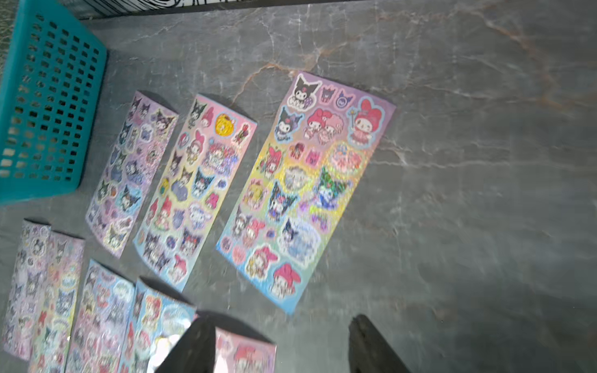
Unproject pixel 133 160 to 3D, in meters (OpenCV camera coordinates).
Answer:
(-0.196, -0.029, 0.308)

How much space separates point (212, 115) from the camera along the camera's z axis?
0.877ft

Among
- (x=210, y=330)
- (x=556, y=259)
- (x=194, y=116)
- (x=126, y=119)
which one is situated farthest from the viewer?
(x=126, y=119)

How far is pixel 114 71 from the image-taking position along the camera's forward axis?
1.127 feet

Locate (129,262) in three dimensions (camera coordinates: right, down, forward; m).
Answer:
(-0.191, 0.079, 0.298)

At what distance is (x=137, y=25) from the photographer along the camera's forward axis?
33.4cm

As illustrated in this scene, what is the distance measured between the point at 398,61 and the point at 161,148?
0.817 ft

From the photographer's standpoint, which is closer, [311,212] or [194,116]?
[311,212]

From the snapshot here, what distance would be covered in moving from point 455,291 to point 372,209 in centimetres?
6.8

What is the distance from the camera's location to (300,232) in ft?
0.730

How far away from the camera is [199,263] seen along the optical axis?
260 millimetres

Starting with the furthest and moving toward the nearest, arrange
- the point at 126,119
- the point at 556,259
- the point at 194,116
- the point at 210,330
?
1. the point at 126,119
2. the point at 194,116
3. the point at 556,259
4. the point at 210,330

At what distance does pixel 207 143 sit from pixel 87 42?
8.71 inches

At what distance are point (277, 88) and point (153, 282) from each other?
0.224m

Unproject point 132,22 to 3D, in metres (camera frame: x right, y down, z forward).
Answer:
(-0.220, -0.203, 0.338)

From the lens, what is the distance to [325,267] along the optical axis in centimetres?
21.2

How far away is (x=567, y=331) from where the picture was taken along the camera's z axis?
159 mm

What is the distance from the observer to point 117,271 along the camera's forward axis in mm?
305

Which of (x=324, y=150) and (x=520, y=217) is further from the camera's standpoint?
(x=324, y=150)

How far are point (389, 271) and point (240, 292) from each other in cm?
12.6

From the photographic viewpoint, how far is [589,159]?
0.162 metres

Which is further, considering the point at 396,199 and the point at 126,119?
the point at 126,119

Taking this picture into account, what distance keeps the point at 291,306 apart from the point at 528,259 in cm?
15.5
